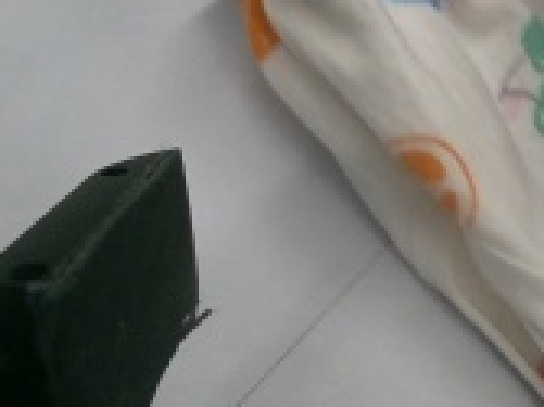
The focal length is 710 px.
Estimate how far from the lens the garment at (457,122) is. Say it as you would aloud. seventeen centimetres
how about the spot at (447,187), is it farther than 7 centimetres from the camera yes
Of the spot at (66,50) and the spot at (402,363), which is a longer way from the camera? the spot at (66,50)
